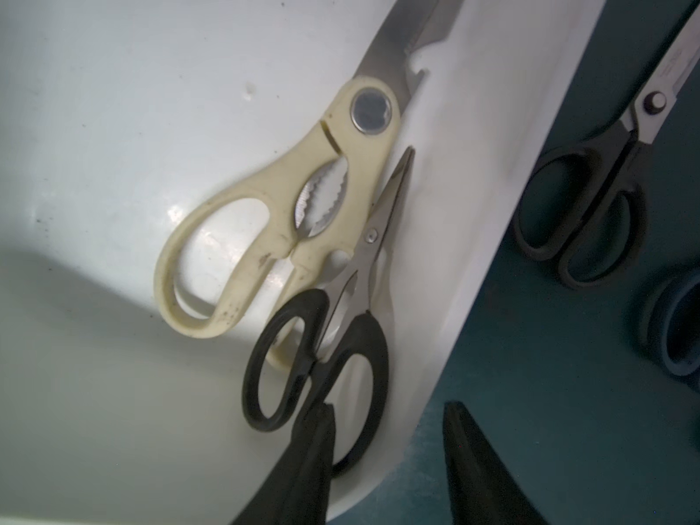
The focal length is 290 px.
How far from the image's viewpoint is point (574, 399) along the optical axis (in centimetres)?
15.4

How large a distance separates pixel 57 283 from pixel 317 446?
122 mm

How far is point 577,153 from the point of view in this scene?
0.438 ft

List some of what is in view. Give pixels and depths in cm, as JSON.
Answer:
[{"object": "cream shears", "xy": [343, 131], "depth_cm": 11.5}]

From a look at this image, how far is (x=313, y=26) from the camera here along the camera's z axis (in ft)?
0.399

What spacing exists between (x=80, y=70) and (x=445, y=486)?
0.180m

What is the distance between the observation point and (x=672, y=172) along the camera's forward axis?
0.459 ft

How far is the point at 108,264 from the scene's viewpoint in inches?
5.22

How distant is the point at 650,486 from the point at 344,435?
0.658ft

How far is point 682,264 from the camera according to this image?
0.476ft

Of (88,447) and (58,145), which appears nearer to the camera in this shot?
(88,447)

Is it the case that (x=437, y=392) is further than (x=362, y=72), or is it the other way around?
(x=437, y=392)

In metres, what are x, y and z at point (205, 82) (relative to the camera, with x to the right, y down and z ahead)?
(-0.057, -0.068, 0.123)

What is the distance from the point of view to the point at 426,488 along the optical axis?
0.527 feet

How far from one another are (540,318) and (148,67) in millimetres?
209

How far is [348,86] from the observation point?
4.52 inches

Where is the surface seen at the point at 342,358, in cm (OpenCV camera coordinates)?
(-0.2, 3.2, 10.8)
